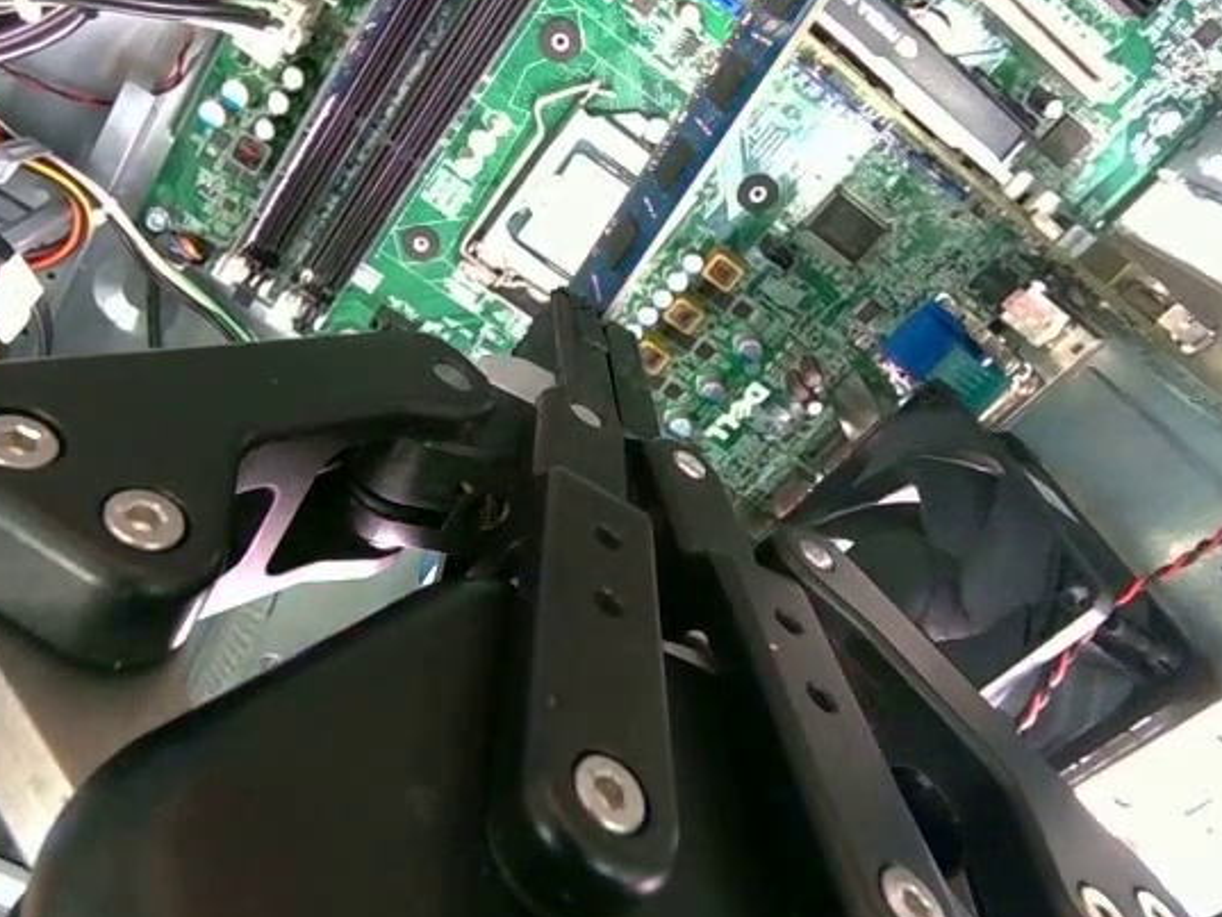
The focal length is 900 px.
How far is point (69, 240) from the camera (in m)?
0.268
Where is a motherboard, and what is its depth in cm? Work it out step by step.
Location: (460, 135)
Edge pixels: (149, 197), (1132, 197)
Span in the image = 1132 - 149 = 983 px
Actual span: about 30.3 cm
Depth = focal length * actual span / span in the image = 900 * 30.3 / 983 = 27.7 cm
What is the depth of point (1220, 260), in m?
0.228
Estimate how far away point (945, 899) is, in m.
0.067
